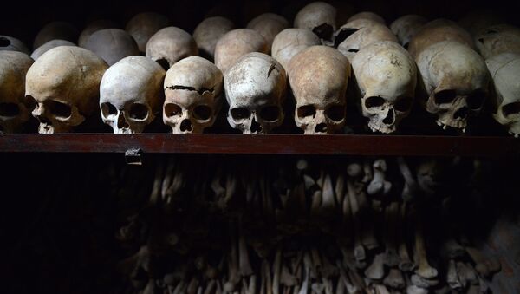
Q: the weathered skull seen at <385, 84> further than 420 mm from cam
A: yes
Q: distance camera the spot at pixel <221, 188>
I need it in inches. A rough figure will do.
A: about 43 in
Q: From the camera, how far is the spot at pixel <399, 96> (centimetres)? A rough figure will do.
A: about 80 cm
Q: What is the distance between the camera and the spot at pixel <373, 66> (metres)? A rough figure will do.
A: about 0.82 m
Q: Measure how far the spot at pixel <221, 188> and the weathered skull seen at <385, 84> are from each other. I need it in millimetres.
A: about 498 mm
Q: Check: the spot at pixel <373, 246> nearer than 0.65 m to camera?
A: no
